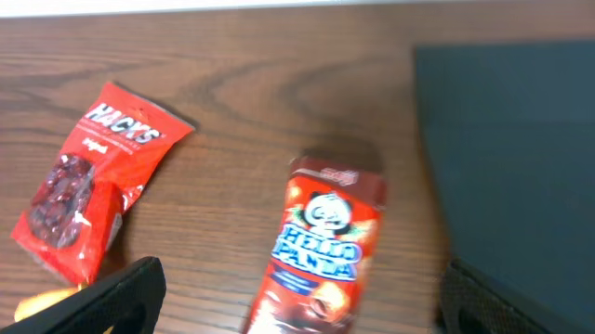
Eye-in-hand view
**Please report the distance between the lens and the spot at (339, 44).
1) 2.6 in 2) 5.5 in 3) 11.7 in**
3) 11.7 in

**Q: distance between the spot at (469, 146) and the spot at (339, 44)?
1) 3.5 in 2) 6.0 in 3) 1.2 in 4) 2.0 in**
2) 6.0 in

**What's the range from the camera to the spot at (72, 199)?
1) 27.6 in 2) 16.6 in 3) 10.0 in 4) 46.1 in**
3) 10.0 in

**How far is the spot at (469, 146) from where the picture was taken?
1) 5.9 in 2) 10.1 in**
2) 10.1 in

